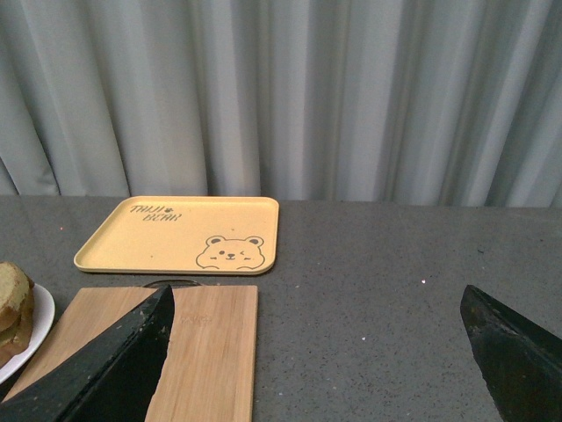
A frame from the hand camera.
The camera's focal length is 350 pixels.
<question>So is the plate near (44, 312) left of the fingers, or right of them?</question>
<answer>left</answer>
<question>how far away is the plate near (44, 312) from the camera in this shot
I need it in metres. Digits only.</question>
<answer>0.419</answer>
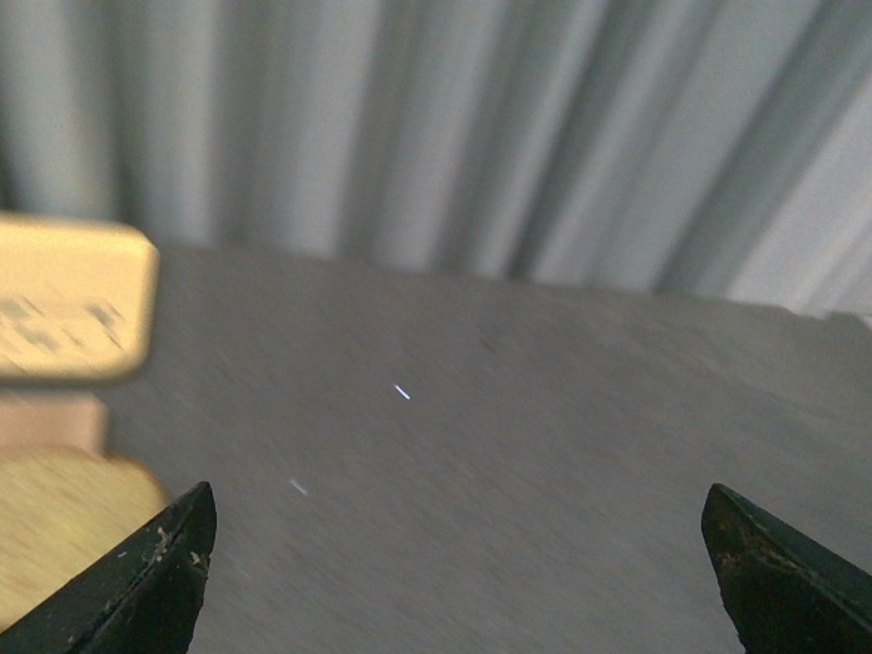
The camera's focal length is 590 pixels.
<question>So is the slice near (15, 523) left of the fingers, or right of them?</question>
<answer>left</answer>
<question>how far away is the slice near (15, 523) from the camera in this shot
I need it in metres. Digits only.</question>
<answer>0.302</answer>
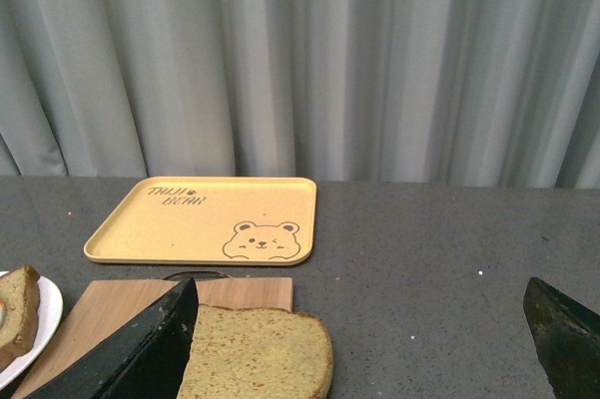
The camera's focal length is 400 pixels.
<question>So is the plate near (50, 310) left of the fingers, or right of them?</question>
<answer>left</answer>
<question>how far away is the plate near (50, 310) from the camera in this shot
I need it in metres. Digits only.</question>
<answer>0.415</answer>
